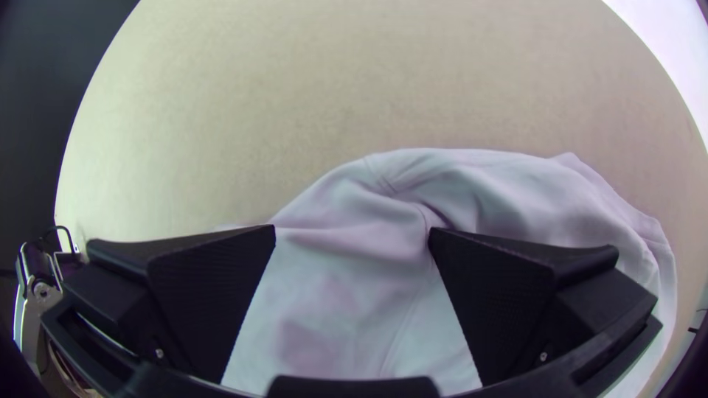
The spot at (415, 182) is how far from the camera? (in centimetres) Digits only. 12.1
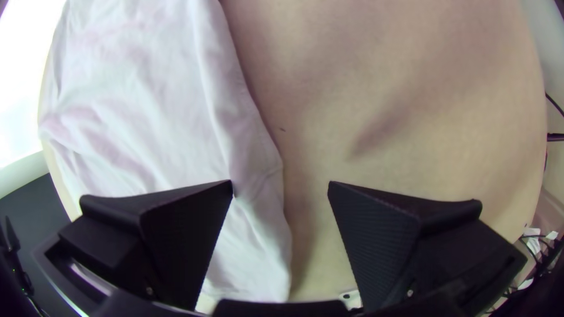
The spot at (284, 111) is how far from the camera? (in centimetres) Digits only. 12.6
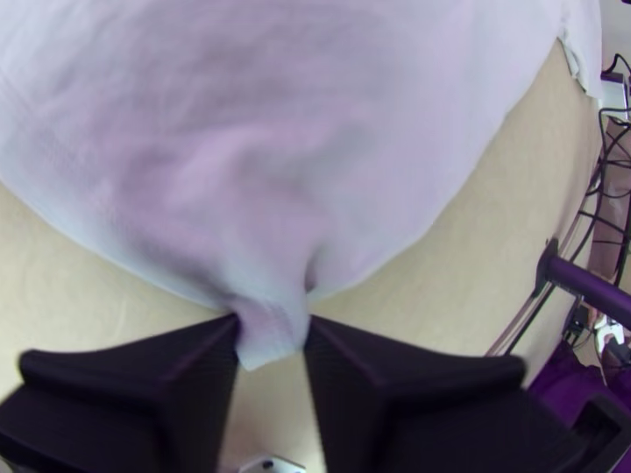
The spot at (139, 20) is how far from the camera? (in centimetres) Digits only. 6.3
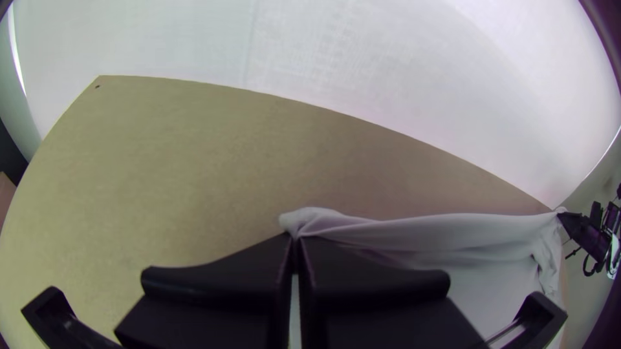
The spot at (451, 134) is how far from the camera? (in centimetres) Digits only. 26.1
